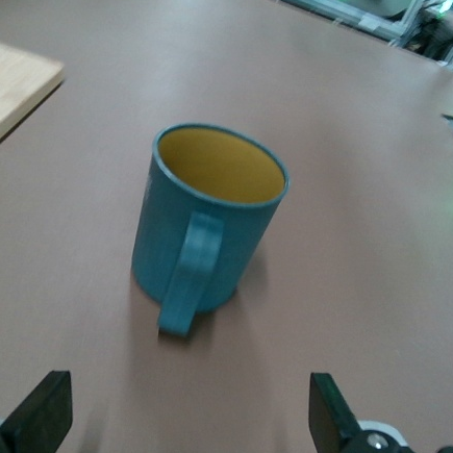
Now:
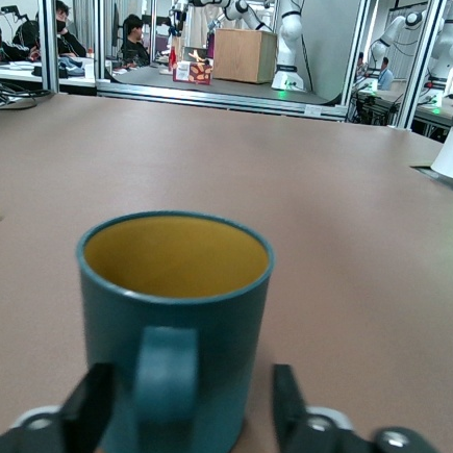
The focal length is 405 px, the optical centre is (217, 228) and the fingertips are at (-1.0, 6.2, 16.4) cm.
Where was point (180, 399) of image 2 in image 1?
[207, 263]
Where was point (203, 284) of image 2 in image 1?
[232, 191]
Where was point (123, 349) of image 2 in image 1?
[173, 221]
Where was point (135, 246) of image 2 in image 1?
[190, 148]
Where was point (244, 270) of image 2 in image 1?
[264, 188]
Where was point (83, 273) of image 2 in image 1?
[154, 160]
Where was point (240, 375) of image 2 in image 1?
[242, 259]
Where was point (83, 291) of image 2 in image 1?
[151, 173]
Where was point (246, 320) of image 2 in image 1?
[256, 225]
